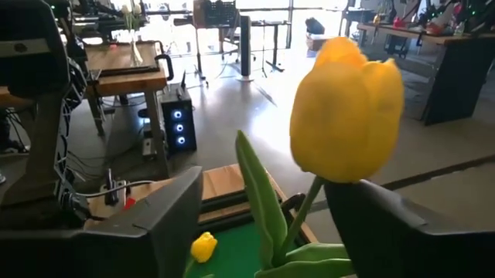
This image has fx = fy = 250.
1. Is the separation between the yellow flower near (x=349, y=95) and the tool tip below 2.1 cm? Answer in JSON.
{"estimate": false}
